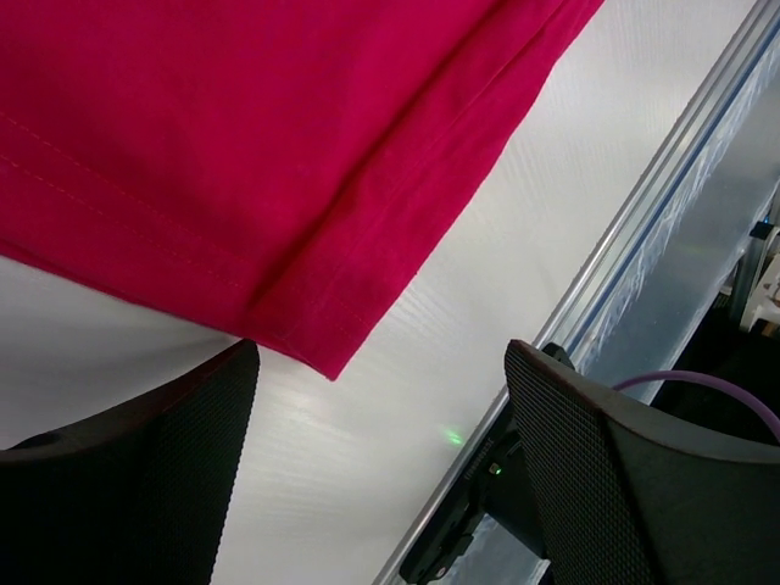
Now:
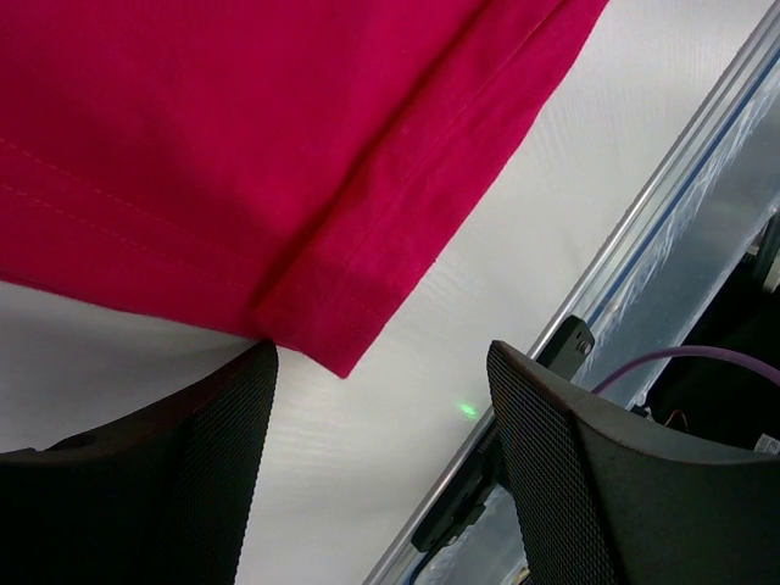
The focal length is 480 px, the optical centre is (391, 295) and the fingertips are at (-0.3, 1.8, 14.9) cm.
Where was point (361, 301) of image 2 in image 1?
[348, 307]
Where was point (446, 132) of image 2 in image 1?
[424, 157]
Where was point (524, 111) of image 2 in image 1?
[493, 143]
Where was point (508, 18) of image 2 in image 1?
[476, 62]
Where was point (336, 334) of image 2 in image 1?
[326, 336]
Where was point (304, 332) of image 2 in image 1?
[295, 332]
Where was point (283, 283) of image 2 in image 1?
[278, 285]
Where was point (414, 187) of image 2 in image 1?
[397, 204]
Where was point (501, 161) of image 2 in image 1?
[474, 185]
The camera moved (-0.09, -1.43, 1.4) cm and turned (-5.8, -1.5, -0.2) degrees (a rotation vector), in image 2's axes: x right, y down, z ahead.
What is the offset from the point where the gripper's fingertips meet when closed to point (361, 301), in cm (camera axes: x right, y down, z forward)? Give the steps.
Same point in image 1: (348, 307)
Lens distortion: small
Corrected for the turn = (348, 307) rotated by (5.8, 1.5, 0.2) degrees = (361, 258)
Parallax in y = 258 - 301 = -43 px
Pixels from centre = 258 - 295 = -37 px
Depth = (focal length * move down - pixels from centre * move ahead) / parallax = (480 * (-1.43) - (-37) * 1.4) / (-43) = (-686.4 - (-51.8)) / (-43) = -634.6 / (-43) = 14.8 cm
Right of the camera = (x - centre x) * depth / focal length = (361 - 391) * 14.8 / 480 = -0.9 cm
Down from the camera = (y - centre y) * depth / focal length = (301 - 295) * 14.8 / 480 = 0.2 cm
From the fingertips = (right, down, depth) - fingertips = (-0.9, 0.2, 14.8) - (-0.3, 1.8, 14.9) = (-0.6, -1.6, -0.1) cm
Between the fingers? maybe
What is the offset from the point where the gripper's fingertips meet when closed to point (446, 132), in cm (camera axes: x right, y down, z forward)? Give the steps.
Same point in image 1: (424, 157)
Lens distortion: small
Corrected for the turn = (424, 157) rotated by (5.8, 1.5, 0.2) degrees = (439, 102)
Parallax in y = 102 - 132 = -30 px
Pixels from centre = 102 - 295 = -193 px
Depth = (focal length * move down - pixels from centre * move ahead) / parallax = (480 * (-1.43) - (-193) * 1.4) / (-30) = (-686.4 - (-270.2)) / (-30) = -416.2 / (-30) = 13.9 cm
Right of the camera = (x - centre x) * depth / focal length = (446 - 391) * 13.9 / 480 = 1.6 cm
Down from the camera = (y - centre y) * depth / focal length = (132 - 295) * 13.9 / 480 = -4.7 cm
From the fingertips = (right, down, depth) - fingertips = (1.6, -4.7, 13.9) - (-0.3, 1.8, 14.9) = (1.9, -6.5, -1.0) cm
Between the fingers? no
